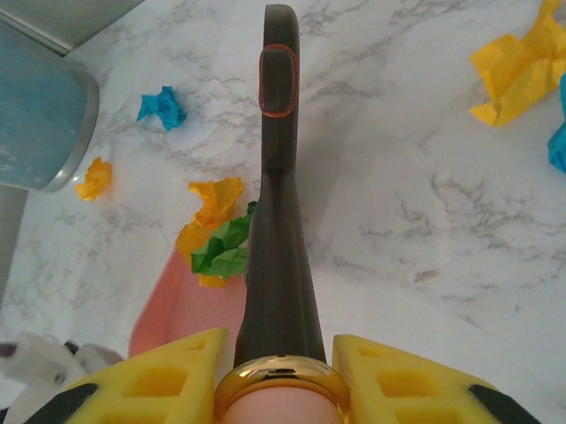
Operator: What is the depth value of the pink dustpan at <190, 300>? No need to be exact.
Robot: 32 centimeters
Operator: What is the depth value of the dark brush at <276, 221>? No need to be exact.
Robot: 12 centimeters
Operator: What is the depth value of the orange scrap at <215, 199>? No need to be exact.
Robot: 29 centimeters
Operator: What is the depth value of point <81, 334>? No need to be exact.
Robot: 42 centimeters
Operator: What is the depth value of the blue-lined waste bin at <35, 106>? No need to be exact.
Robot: 46 centimeters
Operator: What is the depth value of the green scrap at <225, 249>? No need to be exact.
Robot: 24 centimeters
